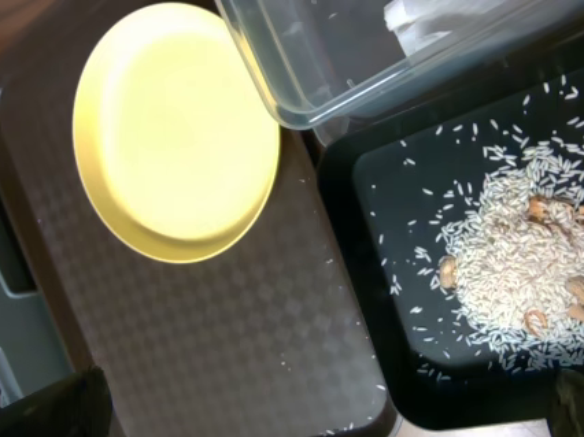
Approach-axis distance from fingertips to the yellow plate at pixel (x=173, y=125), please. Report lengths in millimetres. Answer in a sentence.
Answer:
The approach-axis offset between the TCP and the yellow plate at pixel (x=173, y=125) is 275 millimetres.
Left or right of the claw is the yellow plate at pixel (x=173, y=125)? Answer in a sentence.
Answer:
In this image, the yellow plate at pixel (x=173, y=125) sits on the gripper's left.
